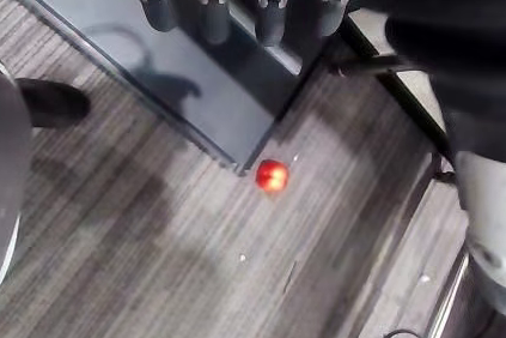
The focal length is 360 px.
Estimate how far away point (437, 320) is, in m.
0.78
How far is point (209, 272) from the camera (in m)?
0.65
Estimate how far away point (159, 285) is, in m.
0.61
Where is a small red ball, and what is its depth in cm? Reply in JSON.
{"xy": [272, 176], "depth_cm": 65.7}
